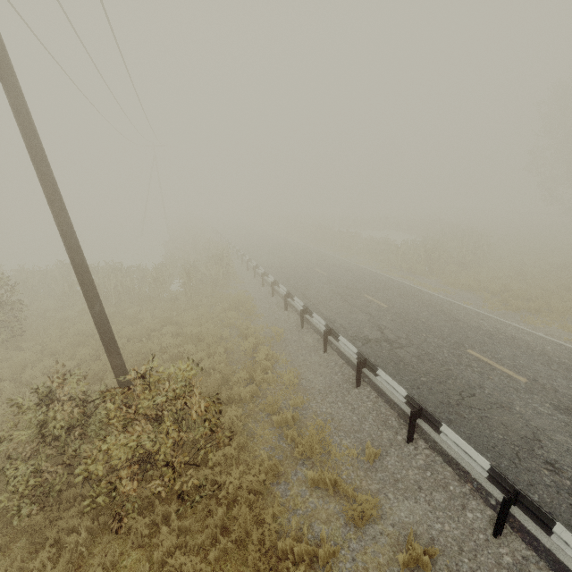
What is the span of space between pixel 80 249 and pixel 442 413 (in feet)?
29.0

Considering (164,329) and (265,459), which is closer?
(265,459)

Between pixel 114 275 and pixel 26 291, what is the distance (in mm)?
5004

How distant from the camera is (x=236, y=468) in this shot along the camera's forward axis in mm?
5652

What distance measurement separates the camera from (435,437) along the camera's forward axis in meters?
6.31

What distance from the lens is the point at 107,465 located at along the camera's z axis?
18.3ft

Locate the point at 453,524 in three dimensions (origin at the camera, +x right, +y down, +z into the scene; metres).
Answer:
(2.82, 4.01, 4.82)

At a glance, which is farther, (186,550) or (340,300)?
(340,300)

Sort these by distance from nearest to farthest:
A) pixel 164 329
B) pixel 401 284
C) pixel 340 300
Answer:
pixel 164 329
pixel 340 300
pixel 401 284

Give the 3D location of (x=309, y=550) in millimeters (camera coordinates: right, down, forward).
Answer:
(367, 4108, 4434)

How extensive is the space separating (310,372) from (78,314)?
1149cm

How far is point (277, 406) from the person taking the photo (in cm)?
736

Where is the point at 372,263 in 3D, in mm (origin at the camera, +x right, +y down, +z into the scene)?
(6696, -1769, 22203)

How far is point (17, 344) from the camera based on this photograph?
34.8 ft

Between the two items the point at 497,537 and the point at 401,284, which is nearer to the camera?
the point at 497,537

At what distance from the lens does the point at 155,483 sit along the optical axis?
188 inches

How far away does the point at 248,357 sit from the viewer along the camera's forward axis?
32.3ft

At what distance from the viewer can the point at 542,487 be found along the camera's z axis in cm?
515

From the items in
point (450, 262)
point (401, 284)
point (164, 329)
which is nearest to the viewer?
point (164, 329)

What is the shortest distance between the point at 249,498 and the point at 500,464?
4.92m
